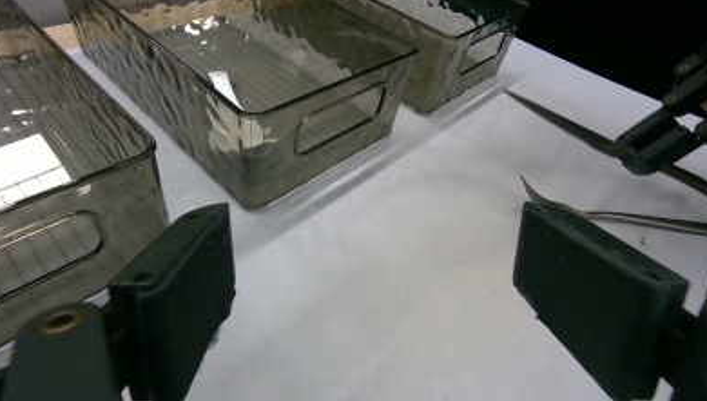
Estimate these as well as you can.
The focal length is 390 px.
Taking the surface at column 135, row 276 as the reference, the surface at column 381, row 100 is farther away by 8.8 in.
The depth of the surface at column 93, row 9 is 11.0 in.
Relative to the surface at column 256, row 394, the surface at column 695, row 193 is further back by 6.7 in.
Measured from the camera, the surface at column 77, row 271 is 7.0 in away.
